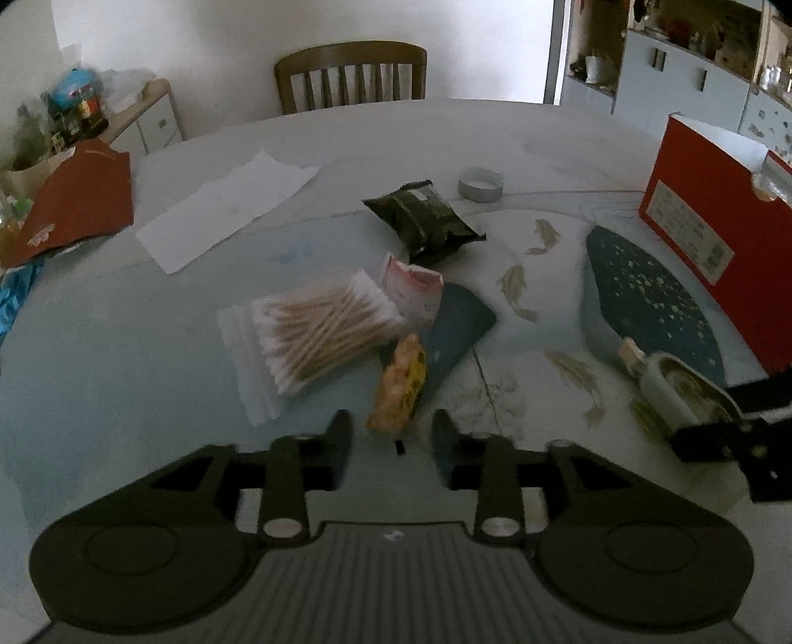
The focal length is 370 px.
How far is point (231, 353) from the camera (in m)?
0.201
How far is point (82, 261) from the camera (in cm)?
27.8
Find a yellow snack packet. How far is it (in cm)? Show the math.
Position in the image: (399, 392)
Edge pixels: (384, 433), (418, 337)
Size in the image = sqrt((418 - 384)^2 + (433 - 337)^2) = 102 px
Actual size: about 4.6 cm
Distance = focal length * actual size / size in the image = 370 * 4.6 / 102 = 16.7 cm
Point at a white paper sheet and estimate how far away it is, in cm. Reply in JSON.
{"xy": [223, 208], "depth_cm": 30.3}
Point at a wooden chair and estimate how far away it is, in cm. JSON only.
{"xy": [352, 75], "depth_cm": 95.8}
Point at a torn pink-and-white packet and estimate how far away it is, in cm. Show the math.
Position in the image: (414, 293)
Edge pixels: (383, 290), (440, 302)
Size in the image = sqrt((440 - 383)^2 + (302 - 290)^2) = 58 px
Actual size: about 3.2 cm
Distance = focal length * actual size / size in the image = 370 * 3.2 / 58 = 20.4 cm
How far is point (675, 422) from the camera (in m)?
0.143
